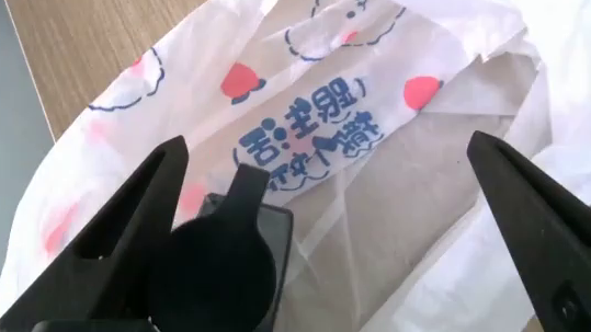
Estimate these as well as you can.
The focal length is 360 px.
Estimate, in the real 3D scene, the distance from point (105, 158) to the shopping bag at (388, 111). Roughly is fine. Say it as you would aloud. -> Eighteen centimetres
What depth does the camera see the shopping bag at (388, 111) at? Roughly is fine. Say it as you would aloud. -> Twenty-five centimetres
Tell me the distance between the camera and point (261, 46). Roughly is fine. Say it as you would aloud. -> Twenty-three centimetres
